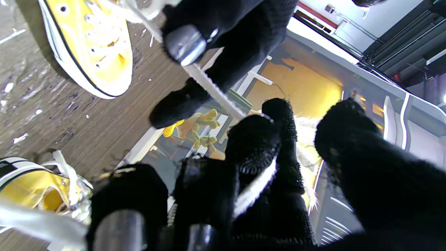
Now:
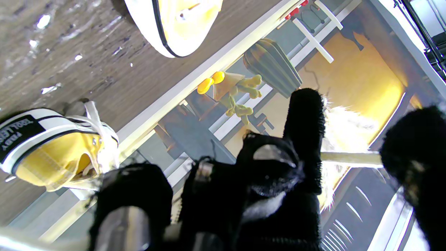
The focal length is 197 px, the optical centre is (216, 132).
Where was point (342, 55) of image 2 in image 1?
[279, 77]
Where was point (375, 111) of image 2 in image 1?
[324, 111]
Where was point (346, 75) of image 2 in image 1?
[287, 90]
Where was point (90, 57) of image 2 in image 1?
[48, 110]
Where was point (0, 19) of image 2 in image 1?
out of view
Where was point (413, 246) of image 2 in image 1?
hidden
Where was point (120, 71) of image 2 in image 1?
[78, 123]
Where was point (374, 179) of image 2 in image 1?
hidden
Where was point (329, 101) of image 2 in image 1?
hidden
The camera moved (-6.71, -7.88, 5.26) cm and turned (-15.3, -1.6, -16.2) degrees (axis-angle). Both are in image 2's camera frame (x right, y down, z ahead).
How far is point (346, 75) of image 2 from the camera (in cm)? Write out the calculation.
Match in image 1: (287, 90)
Lens distortion: small
With the camera's turn undone = (287, 90) rotated by (15.3, 1.6, 16.2) degrees = (317, 56)
Disparity in x = 317 - 346 = -29 px
Pixels from centre = 317 - 216 = 101 px
Depth = (focal length · move right - pixels from centre · move ahead) / disparity = (197 · (-6.71) - 101 · 5.26) / (-29) = (-1321.87 - 531.26) / (-29) = -1853.13 / (-29) = 63.9 cm
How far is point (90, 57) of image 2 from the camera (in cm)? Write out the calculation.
Match in image 1: (48, 110)
Lens distortion: small
With the camera's turn undone = (48, 110) rotated by (15.3, 1.6, 16.2) degrees = (62, 5)
Disparity in y = 5 - 57 = -52 px
Pixels from centre = 5 - 132 = -127 px
Depth = (focal length · move down - pixels from centre · move ahead) / disparity = (197 · (-7.88) - (-127) · 5.26) / (-52) = (-1552.36 - (-668.02)) / (-52) = -884.34 / (-52) = 17.0 cm
